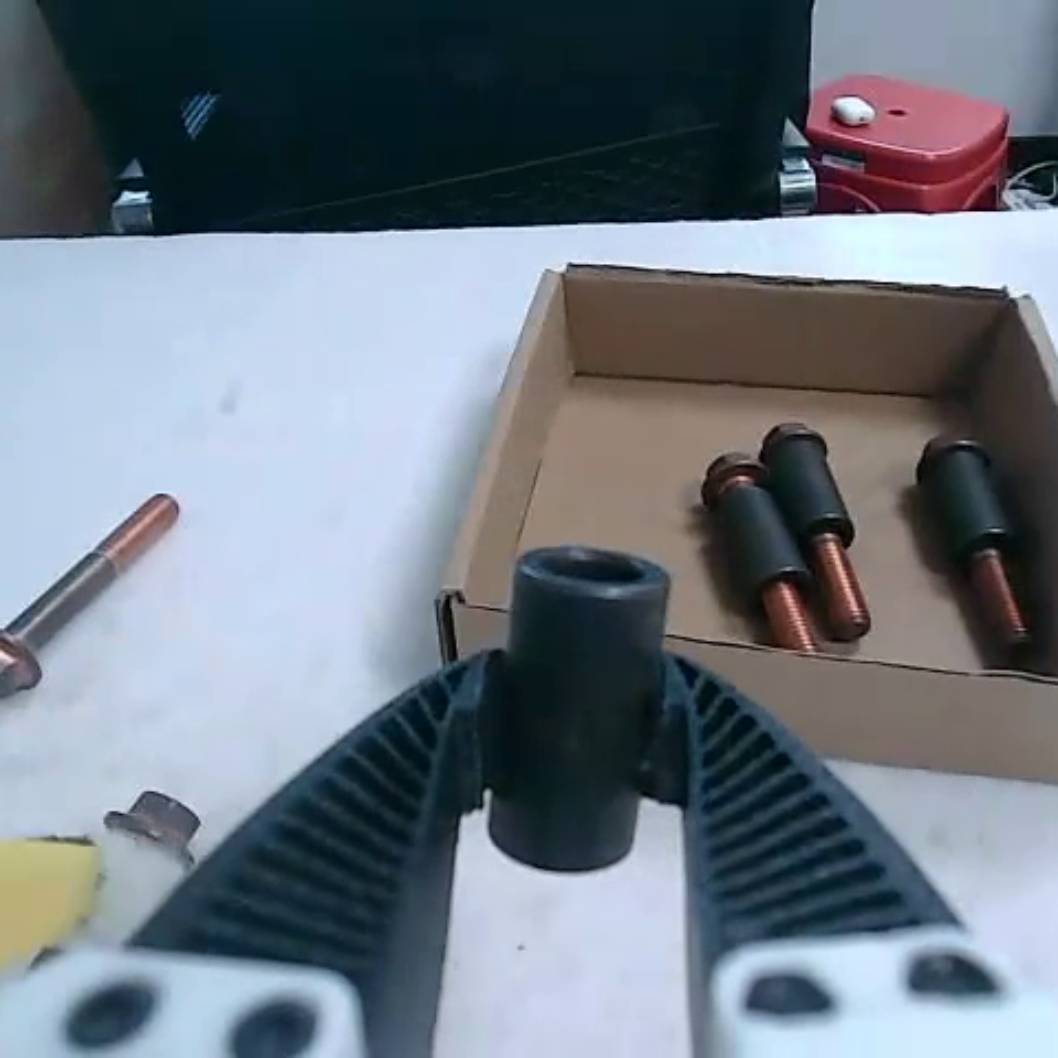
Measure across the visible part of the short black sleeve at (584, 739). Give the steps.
Real size ≈ 4.1 cm
Endpoints: (584, 547), (584, 871)
Apparent size = 871 - 547 = 324 px
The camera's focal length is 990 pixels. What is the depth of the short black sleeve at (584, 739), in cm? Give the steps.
Distance from the camera = focal length · real size / apparent size = 990 · 4.1 / 324 = 12.5 cm
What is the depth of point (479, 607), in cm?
21.7
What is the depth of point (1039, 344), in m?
0.292
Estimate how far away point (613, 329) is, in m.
0.339
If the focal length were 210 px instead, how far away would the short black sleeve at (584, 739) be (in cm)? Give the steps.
Distance from the camera = focal length · real size / apparent size = 210 · 4.1 / 324 = 2.7 cm
